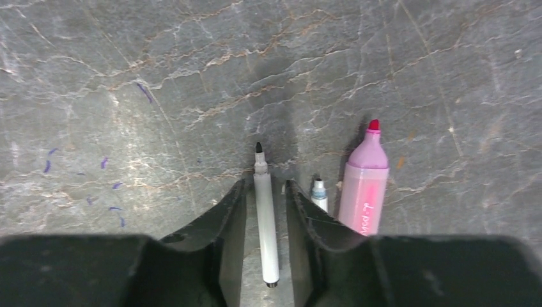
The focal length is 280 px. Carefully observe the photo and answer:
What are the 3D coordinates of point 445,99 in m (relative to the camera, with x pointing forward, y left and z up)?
(0.154, -0.099, 0.031)

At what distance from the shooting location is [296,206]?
0.105 meters

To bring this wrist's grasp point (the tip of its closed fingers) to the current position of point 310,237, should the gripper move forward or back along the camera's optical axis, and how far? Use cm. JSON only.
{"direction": "back", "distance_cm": 7.6}

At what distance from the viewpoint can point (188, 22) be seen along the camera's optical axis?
0.426ft

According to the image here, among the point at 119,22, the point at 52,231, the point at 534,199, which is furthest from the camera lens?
the point at 534,199

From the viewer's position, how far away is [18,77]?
0.128 m

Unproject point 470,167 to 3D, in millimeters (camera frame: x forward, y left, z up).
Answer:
(168, -123, -8)

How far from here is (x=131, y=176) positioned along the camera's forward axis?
0.145m

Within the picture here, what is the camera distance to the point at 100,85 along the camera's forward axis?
13.2cm

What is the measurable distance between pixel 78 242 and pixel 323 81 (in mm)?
131

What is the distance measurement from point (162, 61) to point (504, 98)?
190 mm

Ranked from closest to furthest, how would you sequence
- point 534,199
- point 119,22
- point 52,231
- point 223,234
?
1. point 223,234
2. point 119,22
3. point 52,231
4. point 534,199

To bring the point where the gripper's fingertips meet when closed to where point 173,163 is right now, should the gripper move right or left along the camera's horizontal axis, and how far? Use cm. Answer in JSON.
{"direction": "left", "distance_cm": 4.9}

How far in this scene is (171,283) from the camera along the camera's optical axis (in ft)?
0.145

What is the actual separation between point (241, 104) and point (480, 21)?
0.134 m

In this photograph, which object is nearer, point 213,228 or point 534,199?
point 213,228

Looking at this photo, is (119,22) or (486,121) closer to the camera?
(119,22)

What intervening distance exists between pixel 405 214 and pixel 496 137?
0.070m

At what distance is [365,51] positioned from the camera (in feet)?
0.468

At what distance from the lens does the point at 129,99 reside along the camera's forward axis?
13.5 centimetres

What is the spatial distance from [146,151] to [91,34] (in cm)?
5.9

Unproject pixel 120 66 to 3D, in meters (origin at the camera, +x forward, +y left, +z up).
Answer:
(0.131, 0.071, 0.042)

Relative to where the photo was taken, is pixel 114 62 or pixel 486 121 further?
pixel 486 121

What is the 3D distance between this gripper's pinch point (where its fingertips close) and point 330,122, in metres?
0.048

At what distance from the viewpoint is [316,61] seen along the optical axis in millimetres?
141

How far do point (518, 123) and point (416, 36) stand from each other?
0.086 meters

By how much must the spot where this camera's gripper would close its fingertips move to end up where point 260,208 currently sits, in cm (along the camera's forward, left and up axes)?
(0.1, 0.3, -1.3)
